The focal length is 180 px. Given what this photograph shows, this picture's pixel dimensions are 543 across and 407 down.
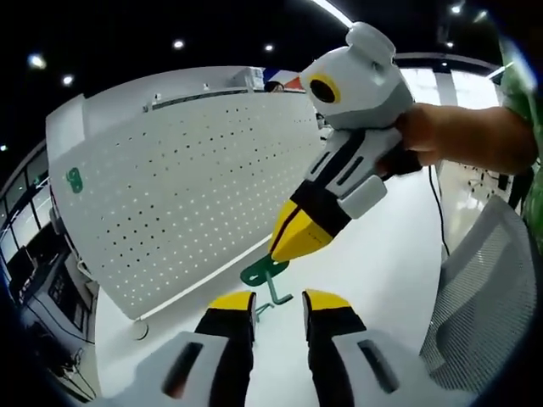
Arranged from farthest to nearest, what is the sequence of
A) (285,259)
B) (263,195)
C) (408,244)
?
(263,195) → (408,244) → (285,259)

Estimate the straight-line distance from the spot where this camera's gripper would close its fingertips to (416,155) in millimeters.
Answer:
171

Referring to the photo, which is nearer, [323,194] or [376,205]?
[323,194]

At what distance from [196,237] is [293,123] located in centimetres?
39.2

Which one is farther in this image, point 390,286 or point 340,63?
point 390,286

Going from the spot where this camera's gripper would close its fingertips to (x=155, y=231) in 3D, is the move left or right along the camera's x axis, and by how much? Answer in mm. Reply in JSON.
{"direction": "left", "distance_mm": 222}

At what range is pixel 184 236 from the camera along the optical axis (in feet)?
1.05

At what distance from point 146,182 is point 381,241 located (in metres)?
0.49

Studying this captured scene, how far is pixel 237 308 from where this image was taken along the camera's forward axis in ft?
0.26

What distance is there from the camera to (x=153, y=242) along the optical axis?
0.907ft

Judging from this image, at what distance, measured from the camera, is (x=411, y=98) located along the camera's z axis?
0.09 metres

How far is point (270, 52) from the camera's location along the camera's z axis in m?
2.62

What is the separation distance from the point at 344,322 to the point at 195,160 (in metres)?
0.34

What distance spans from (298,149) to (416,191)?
0.47 meters

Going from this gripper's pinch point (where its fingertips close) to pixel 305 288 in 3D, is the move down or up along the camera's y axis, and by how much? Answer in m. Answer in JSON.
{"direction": "down", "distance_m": 0.097}

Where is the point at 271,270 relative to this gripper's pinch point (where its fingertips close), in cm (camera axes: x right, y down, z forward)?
(-0.1, 0.2, 2.0)

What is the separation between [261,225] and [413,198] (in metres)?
0.51

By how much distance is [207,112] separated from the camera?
303 millimetres

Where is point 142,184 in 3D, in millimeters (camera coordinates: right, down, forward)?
(-234, -40, 248)

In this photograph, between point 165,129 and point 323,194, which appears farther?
point 165,129

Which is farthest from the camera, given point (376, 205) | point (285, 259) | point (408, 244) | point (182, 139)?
point (376, 205)

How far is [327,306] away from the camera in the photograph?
0.08m

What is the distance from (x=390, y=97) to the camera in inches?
3.25

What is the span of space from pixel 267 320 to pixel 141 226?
0.28 m

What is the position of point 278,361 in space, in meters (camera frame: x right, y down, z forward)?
(0.003, 0.213, 0.180)

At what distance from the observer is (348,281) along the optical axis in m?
0.29

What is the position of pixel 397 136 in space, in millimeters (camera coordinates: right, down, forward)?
(80, -47, 92)
